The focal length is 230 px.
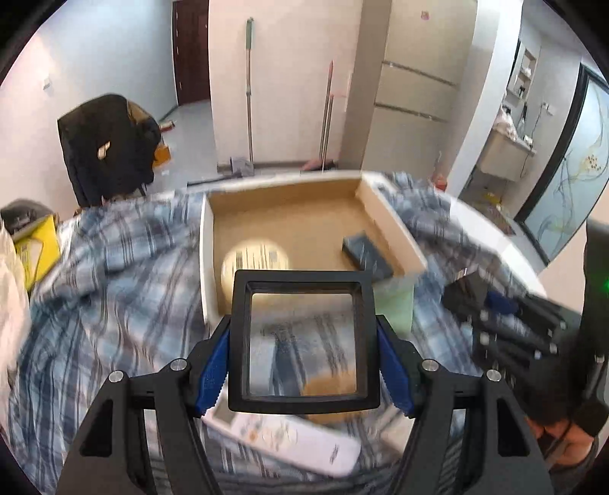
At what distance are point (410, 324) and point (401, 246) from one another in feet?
0.330

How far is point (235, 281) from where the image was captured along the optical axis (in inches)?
4.29

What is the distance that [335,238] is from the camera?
0.313 m

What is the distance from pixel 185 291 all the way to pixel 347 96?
5.346ft

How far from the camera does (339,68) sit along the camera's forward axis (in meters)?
1.150

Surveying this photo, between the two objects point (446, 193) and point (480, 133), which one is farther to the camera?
point (446, 193)

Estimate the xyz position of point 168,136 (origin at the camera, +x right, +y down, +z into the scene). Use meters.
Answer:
(-1.651, -1.466, 2.219)

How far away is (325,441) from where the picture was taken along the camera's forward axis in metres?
0.154

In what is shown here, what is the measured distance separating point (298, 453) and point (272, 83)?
66.01 inches

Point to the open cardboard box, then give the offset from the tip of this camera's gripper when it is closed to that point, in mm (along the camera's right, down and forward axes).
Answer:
[289, 201], offset (-22, -118, 215)

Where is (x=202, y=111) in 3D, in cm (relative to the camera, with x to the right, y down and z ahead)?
(-153.4, -218.9, 278.5)

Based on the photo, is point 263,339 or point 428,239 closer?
point 263,339

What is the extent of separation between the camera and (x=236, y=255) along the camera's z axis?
0.227 metres

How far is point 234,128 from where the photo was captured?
142.0 centimetres

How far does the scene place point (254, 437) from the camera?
0.152 meters

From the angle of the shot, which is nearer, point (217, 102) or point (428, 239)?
point (428, 239)

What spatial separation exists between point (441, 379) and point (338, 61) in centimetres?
168.2

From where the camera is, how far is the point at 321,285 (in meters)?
0.112
